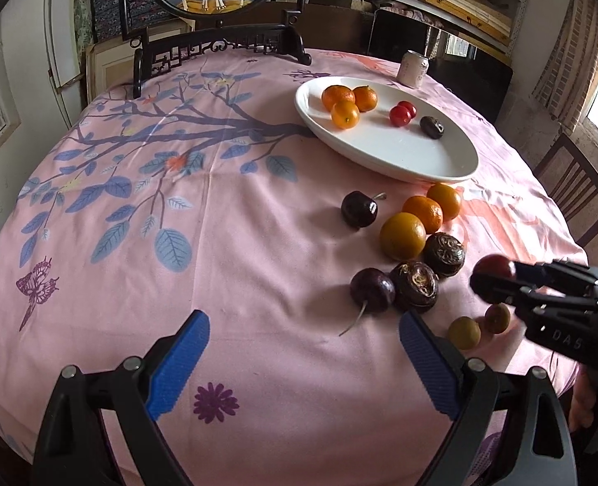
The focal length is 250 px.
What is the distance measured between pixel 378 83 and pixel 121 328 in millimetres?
471

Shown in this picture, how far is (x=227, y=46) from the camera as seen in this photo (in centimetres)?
42.1

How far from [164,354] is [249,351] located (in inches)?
2.93

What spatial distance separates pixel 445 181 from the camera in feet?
0.703

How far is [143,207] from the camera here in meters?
0.195

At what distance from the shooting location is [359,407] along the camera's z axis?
124 mm

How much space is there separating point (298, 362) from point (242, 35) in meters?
0.610

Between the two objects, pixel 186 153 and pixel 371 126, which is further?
pixel 371 126

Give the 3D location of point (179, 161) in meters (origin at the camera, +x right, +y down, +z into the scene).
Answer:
(-0.126, -0.085, 0.234)

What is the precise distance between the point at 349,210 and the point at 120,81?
589 millimetres

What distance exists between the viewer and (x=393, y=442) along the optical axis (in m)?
0.110

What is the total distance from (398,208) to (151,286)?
220 mm

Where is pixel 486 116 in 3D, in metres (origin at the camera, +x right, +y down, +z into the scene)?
(1.200, -0.813, 1.136)

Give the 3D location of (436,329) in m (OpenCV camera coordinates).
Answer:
(0.102, 0.065, 0.160)

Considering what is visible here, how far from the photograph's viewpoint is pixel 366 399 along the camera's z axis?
128 mm

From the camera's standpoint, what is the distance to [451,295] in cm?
17.9

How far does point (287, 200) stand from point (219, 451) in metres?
0.196

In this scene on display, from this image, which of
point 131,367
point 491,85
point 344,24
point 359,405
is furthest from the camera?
point 491,85

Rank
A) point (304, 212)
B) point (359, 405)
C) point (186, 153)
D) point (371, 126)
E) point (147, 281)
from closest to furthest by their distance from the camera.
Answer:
point (359, 405) < point (147, 281) < point (304, 212) < point (186, 153) < point (371, 126)

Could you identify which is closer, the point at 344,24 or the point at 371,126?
the point at 371,126

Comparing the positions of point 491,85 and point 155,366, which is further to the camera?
point 491,85

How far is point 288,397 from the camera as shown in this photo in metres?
0.126

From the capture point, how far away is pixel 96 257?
16.1cm
